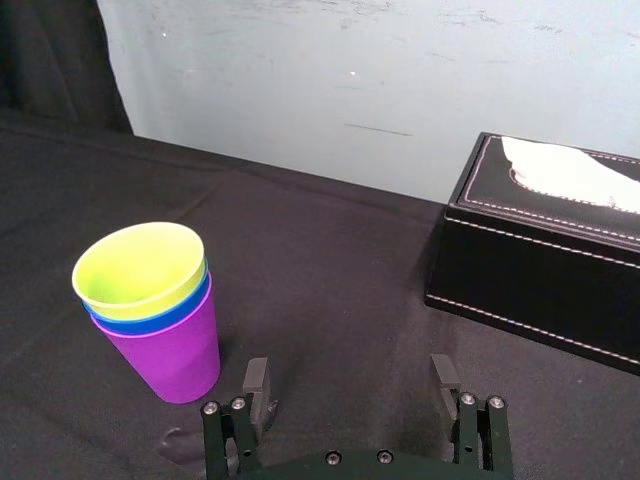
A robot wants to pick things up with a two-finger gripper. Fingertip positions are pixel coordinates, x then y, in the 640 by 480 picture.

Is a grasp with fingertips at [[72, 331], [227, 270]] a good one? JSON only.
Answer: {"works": true}

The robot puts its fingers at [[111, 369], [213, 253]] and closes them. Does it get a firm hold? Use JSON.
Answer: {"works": true}

